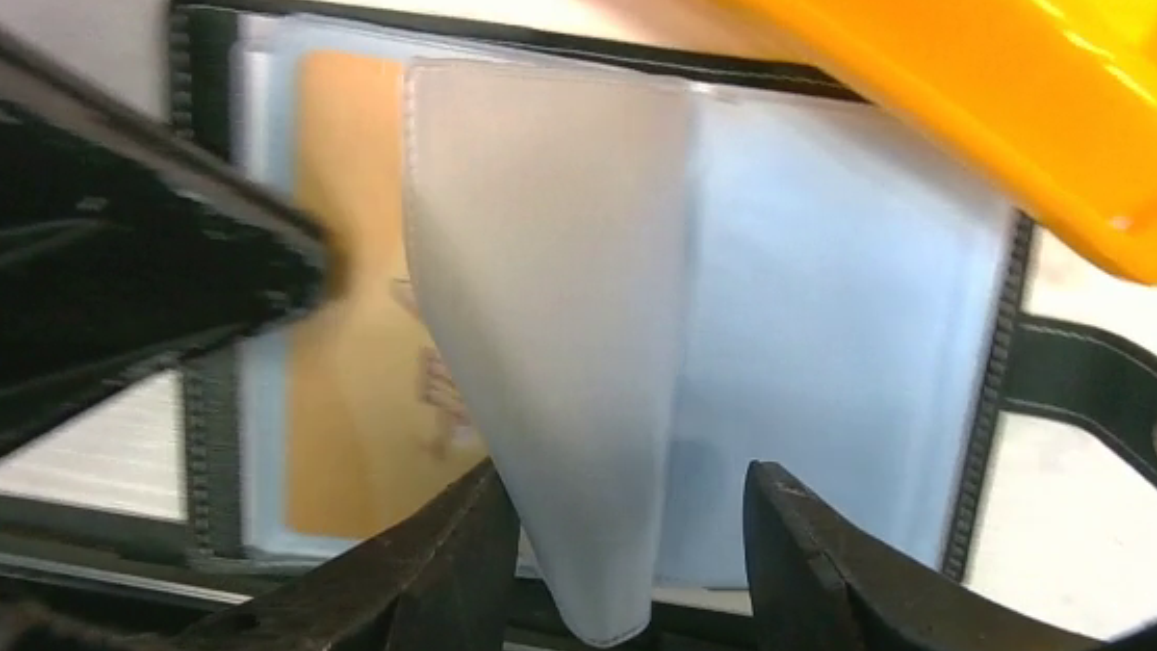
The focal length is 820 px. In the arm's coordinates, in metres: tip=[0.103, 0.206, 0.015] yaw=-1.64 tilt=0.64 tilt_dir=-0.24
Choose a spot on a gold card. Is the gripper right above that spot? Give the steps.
Gold card: at (381, 437)
Spot straight below the gripper: (628, 466)
Error right in the image ≈ -0.046 m
Error up in the image ≈ 0.006 m
Image right, in the arm's axes = (cos(yaw), sin(yaw)) = (cos(-1.64), sin(-1.64)) = (-0.069, -0.998)
Image up, in the arm's axes = (-sin(yaw), cos(yaw)) = (0.998, -0.069)
Move = error right · image right + error up · image up = -0.046 · (-0.069, -0.998) + 0.006 · (0.998, -0.069) = (0.009, 0.045) m
Target = tip + move = (0.103, 0.206) + (0.009, 0.045) = (0.112, 0.251) m
Distance to move = √(0.009² + 0.045²) = 0.046 m
Lined up (within 0.02 m)? 0.046 ≥ 0.02, so no
